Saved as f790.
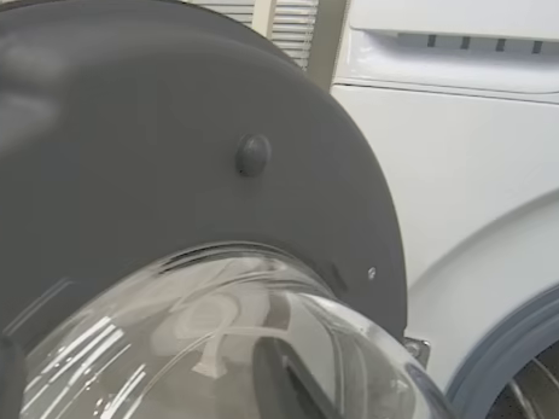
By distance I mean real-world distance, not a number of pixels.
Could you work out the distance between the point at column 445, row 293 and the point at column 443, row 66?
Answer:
I get 16.7 cm.
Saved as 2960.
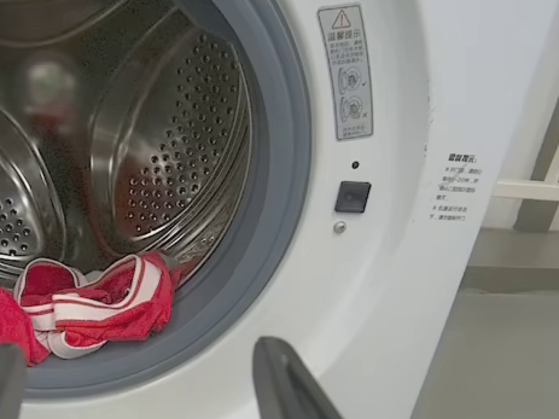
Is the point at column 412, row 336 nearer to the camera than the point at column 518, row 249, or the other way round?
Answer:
The point at column 412, row 336 is in front.
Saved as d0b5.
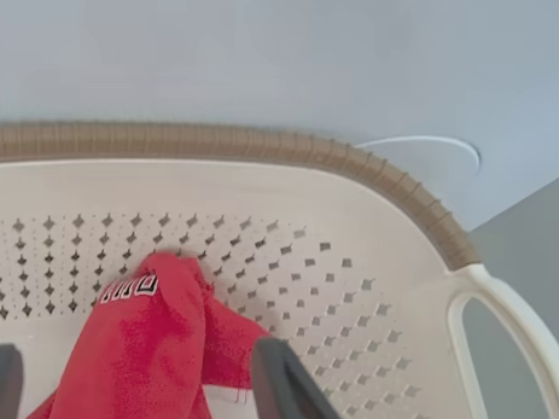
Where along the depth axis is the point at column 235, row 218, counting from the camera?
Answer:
Maybe 28.2 cm.
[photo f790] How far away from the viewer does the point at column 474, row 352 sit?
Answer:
I'd estimate 47.2 cm.
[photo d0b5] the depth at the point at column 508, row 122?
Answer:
About 32.0 cm from the camera.
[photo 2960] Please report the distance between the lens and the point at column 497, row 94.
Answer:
I'd say 41.8 cm.
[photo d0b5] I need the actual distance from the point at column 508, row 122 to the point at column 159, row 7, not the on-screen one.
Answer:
Close to 19.6 cm.
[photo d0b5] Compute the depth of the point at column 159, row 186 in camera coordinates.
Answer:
It's roughly 26.2 cm from the lens.
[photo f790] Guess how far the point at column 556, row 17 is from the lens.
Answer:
It's roughly 45.0 cm from the lens.
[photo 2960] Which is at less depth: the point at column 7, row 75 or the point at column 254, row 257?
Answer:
the point at column 254, row 257
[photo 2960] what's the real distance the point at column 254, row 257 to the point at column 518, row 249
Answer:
Approximately 140.7 cm.
